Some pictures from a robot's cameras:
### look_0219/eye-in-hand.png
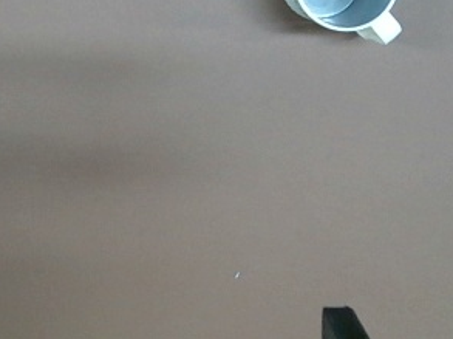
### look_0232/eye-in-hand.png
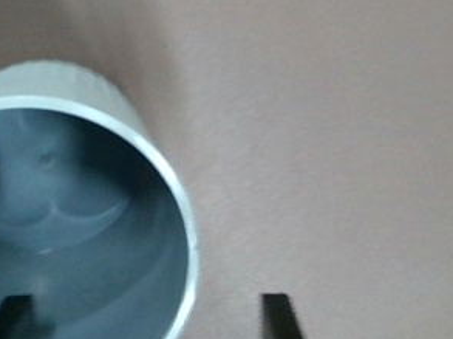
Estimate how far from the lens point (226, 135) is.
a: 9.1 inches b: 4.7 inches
a
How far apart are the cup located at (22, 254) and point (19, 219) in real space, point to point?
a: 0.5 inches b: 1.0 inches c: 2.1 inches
a
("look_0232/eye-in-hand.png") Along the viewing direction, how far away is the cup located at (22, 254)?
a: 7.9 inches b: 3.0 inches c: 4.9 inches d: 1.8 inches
a
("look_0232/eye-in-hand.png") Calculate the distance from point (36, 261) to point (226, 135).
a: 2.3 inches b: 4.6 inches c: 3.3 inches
c
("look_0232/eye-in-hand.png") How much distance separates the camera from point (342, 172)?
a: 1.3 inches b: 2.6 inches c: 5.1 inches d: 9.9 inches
d
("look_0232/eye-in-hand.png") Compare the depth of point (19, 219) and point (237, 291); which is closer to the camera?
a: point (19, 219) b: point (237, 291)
a
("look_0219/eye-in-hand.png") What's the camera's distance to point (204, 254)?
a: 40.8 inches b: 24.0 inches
b
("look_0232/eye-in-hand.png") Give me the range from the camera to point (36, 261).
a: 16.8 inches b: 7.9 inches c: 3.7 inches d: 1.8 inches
b
